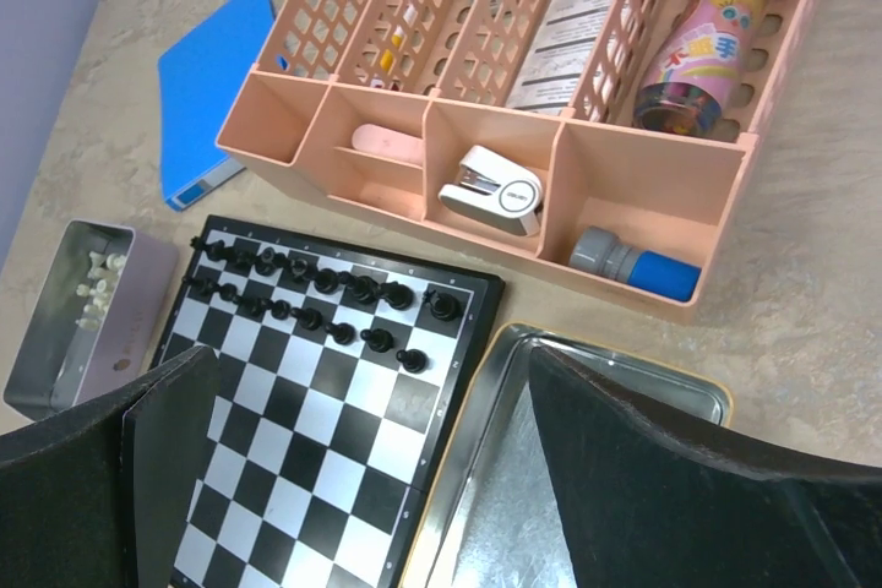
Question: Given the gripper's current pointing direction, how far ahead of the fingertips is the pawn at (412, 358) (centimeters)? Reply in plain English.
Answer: The forward offset of the pawn at (412, 358) from the gripper's fingertips along the approach axis is 10.2cm.

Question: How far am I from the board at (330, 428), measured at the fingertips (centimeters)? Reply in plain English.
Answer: The gap from the gripper tips to the board is around 22.7cm.

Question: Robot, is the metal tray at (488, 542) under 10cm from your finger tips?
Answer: nope

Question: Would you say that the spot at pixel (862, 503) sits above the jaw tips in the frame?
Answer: Nope.

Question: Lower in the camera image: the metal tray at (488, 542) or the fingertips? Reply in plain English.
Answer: In the camera image, the metal tray at (488, 542) appears lower than the fingertips.

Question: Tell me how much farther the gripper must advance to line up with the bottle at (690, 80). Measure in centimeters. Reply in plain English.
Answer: The approach-axis offset between the TCP and the bottle at (690, 80) is 18.7cm.

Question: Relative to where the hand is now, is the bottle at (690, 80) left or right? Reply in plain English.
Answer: The lateral correction needed for the bottle at (690, 80) is to the right.

